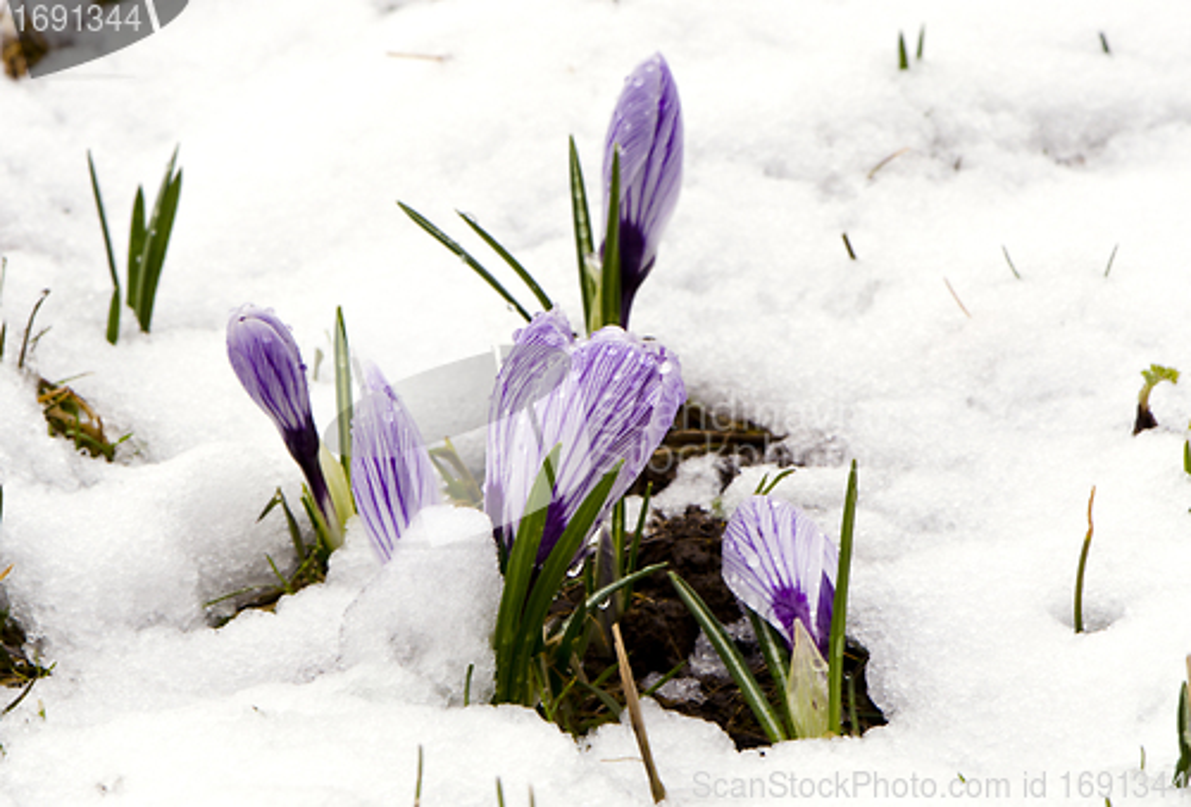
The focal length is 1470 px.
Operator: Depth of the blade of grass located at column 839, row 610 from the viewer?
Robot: Approximately 0.294 m.
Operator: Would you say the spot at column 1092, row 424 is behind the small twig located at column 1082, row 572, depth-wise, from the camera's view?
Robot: Yes.
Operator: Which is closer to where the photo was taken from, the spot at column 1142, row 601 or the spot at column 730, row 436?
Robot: The spot at column 1142, row 601.
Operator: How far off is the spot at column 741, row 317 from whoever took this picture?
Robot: Approximately 0.463 m.
